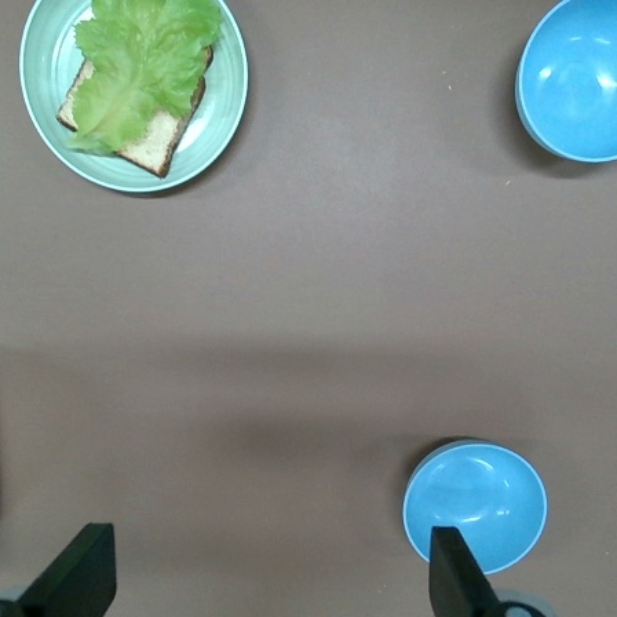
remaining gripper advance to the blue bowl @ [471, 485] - 36.7 cm
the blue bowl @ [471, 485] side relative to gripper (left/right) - right
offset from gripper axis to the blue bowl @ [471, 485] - 17.5 cm to the right, then 12.2 cm down
